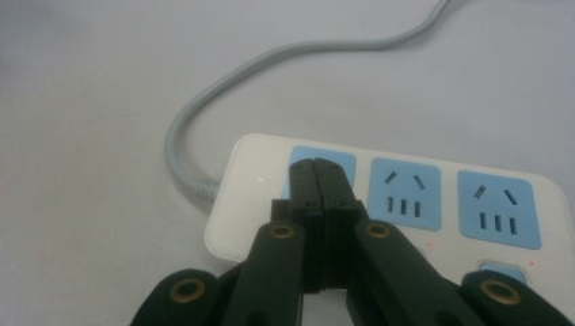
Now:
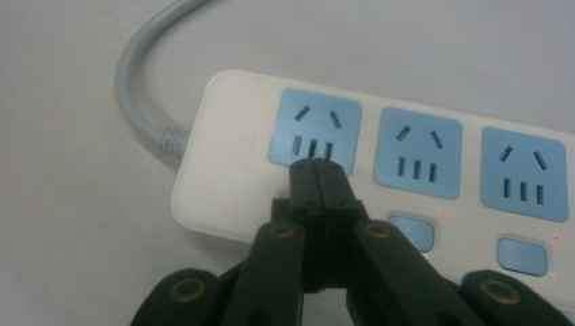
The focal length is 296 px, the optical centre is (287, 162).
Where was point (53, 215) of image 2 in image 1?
[110, 252]
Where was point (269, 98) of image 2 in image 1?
[282, 154]
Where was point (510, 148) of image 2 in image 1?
[483, 188]
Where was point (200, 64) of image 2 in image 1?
[229, 130]
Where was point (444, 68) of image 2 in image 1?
[430, 125]
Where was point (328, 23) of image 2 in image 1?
[332, 94]
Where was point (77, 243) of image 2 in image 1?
[127, 275]
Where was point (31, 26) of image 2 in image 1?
[107, 108]
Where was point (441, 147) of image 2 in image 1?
[423, 188]
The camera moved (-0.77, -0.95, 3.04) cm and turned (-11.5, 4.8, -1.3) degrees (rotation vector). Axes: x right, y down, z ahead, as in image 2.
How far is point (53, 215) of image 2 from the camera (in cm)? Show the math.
Match in image 1: (110, 252)
Lens distortion: small
Without the rotation = (110, 252) rotated by (11.5, -4.8, 1.3) degrees = (81, 189)
Shift in x = 81 − 53 = 28 px
Pixels from centre = 81 − 287 = -206 px
Depth = (focal length × move right − pixels from centre × move ahead) ÷ shift = (296 × (-0.77) − (-206) × 3.04) ÷ 28 = (-227.92 − (-626.24)) ÷ 28 = 398.32 ÷ 28 = 14.2 cm
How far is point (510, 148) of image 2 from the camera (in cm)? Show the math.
Match in image 1: (483, 188)
Lens distortion: small
Without the rotation = (483, 188) rotated by (11.5, -4.8, 1.3) degrees = (449, 133)
Shift in x = 449 − 510 = -61 px
Pixels from centre = 449 − 287 = 162 px
Depth = (focal length × move right − pixels from centre × move ahead) ÷ shift = (296 × (-0.77) − 162 × 3.04) ÷ (-61) = (-227.92 − 492.48) ÷ (-61) = -720.4 ÷ (-61) = 11.8 cm
